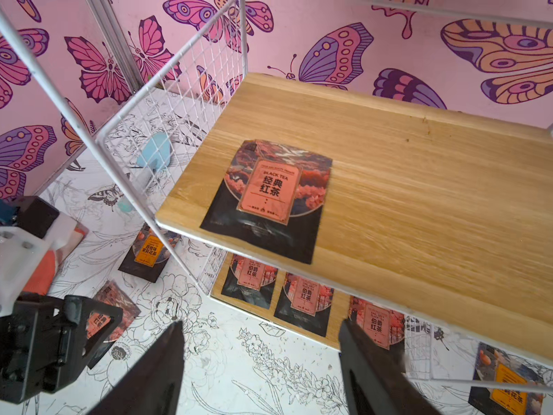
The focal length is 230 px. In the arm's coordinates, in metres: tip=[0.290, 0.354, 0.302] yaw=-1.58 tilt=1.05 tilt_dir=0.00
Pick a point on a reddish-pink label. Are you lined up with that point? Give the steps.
Reddish-pink label: pixel (271, 197)
Going straight down, the gripper lands at: (264, 360)
Gap right in the image ≈ 0.005 m
Gap up in the image ≈ 0.089 m
Image right, in the arm's axes = (cos(yaw), sin(yaw)) = (cos(-1.58), sin(-1.58)) = (-0.009, -1.000)
Image up, in the arm's axes = (-sin(yaw), cos(yaw)) = (1.000, -0.009)
Move = gap right × image right + gap up × image up = 0.005 × (-0.009, -1.000) + 0.089 × (1.000, -0.009) = (0.089, -0.006) m
Goal = tip + move = (0.290, 0.354) + (0.089, -0.006) = (0.379, 0.348) m
Distance to move = √(0.089² + (-0.006)²) = 0.089 m
Lined up (within 0.02 m)? 0.089 ≥ 0.02, so no
